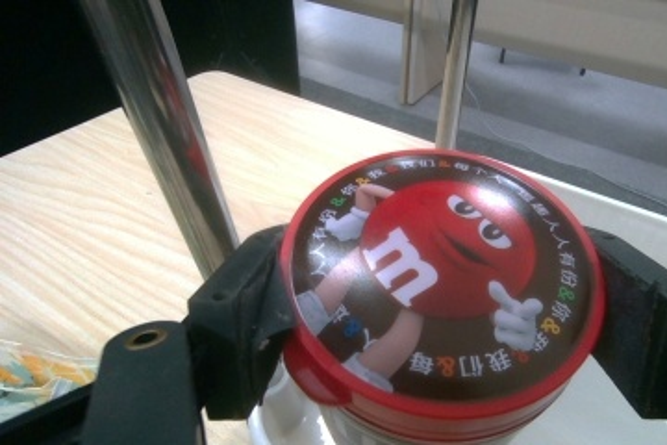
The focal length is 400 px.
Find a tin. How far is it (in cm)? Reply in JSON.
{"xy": [443, 279], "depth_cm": 7.7}
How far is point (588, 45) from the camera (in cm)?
136.1
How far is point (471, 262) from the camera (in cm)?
8.0
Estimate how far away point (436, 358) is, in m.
0.068
